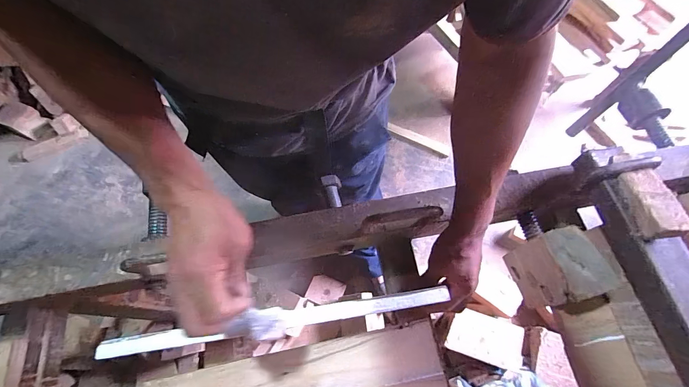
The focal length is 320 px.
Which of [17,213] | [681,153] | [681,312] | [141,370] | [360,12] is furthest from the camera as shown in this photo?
[17,213]

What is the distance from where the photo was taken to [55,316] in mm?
576

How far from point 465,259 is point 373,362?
195mm

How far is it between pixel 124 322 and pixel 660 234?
1.341 m

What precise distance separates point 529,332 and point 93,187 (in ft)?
5.885

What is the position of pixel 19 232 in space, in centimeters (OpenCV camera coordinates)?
(-128.3, 15.4, 127.5)

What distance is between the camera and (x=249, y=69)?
11.26 inches

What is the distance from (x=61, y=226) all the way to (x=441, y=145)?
5.242ft

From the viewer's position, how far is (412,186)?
1.345 metres

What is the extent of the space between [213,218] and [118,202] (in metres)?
1.329

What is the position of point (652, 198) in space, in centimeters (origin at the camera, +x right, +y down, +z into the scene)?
(39.4, 0.7, 41.4)

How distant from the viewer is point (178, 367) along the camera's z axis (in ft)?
3.426

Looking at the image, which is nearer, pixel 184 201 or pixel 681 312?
pixel 184 201

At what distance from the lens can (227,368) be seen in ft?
1.550

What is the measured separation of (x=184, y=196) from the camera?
0.307 m

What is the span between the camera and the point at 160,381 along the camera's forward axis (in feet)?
1.533

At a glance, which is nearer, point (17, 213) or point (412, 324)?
point (412, 324)

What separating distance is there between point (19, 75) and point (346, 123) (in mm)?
1834

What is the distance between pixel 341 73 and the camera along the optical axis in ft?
1.016

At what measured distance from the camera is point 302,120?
1.439 ft

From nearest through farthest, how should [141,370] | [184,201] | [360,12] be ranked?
[360,12], [184,201], [141,370]

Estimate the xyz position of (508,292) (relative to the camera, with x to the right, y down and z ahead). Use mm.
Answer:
(556, 334, 1092)

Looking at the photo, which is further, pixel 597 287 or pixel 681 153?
pixel 681 153
